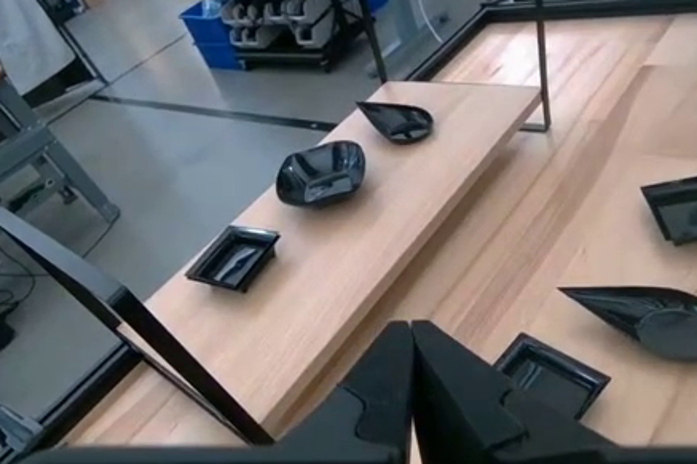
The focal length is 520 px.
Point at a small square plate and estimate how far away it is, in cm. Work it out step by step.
Pixel: (555, 378)
Endpoints: (504, 353), (595, 400)
Apparent size = sqrt((595 - 504)^2 + (400 - 353)^2) = 102 px
True size ≈ 6.0 cm
Depth = focal length * true size / apparent size = 520 * 6.0 / 102 = 30.6 cm
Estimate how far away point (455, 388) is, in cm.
7.4
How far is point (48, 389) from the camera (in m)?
1.811
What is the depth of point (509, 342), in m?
0.357
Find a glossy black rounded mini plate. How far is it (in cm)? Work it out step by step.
Pixel: (321, 174)
Endpoints: (275, 189), (364, 163)
Apparent size = sqrt((364 - 275)^2 + (189 - 163)^2) = 93 px
True size ≈ 9.0 cm
Depth = focal length * true size / apparent size = 520 * 9.0 / 93 = 50.3 cm
